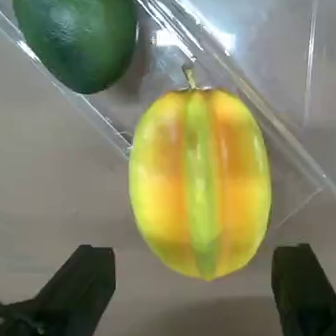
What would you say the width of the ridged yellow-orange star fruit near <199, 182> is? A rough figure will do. Approx. 7 centimetres.
